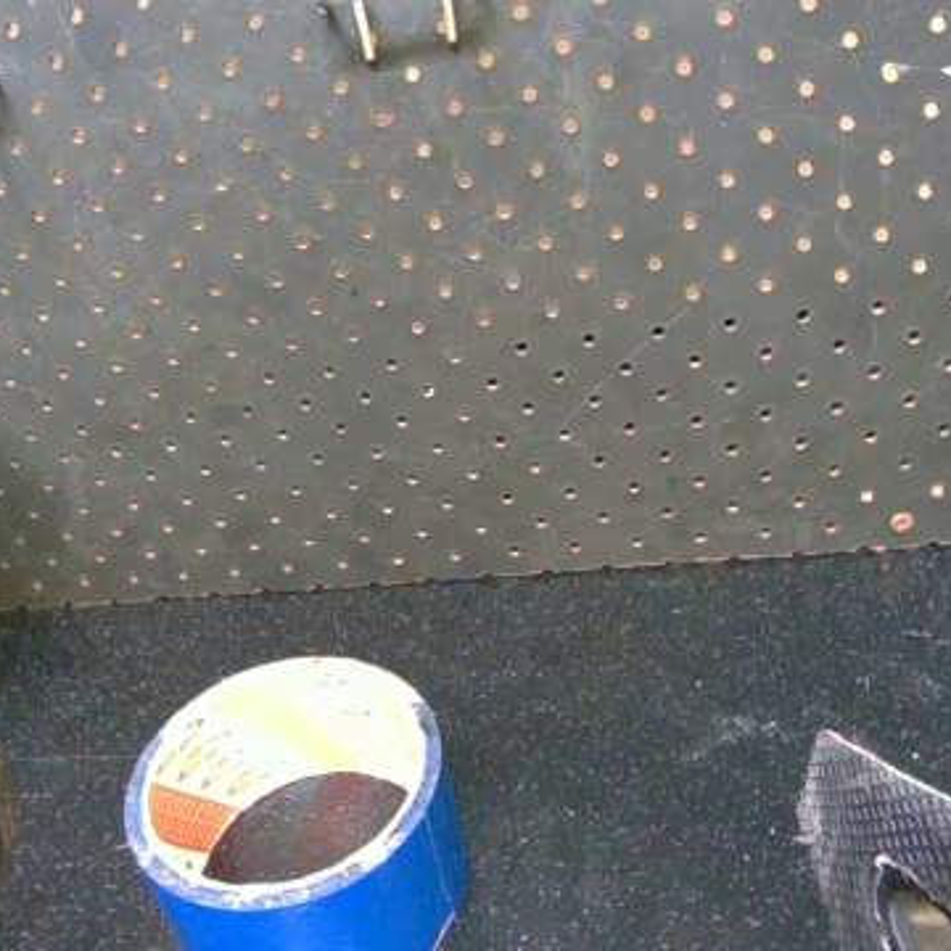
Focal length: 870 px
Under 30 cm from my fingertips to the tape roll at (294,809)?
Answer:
Yes.
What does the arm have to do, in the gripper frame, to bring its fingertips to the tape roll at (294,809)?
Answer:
4.0 cm left; 15.9 cm down; 12.8 cm forward.
